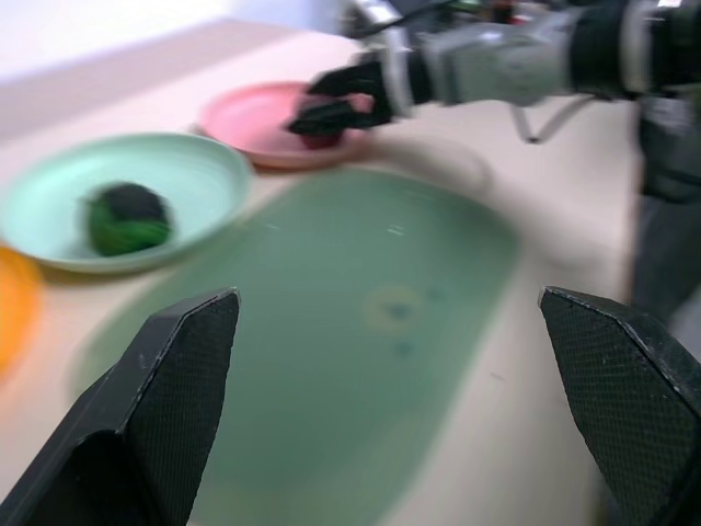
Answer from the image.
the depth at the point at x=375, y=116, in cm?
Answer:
Estimated at 39.7 cm.
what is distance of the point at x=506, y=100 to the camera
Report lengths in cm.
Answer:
About 34.9 cm.
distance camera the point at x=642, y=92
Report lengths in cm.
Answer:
Roughly 28.9 cm from the viewpoint.
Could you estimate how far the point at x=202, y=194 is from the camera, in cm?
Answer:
About 37.5 cm from the camera.
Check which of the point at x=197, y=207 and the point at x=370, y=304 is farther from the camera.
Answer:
The point at x=197, y=207 is deeper.
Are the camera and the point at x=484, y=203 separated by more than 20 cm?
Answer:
yes
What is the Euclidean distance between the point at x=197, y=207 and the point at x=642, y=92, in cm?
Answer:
Roughly 33.9 cm.
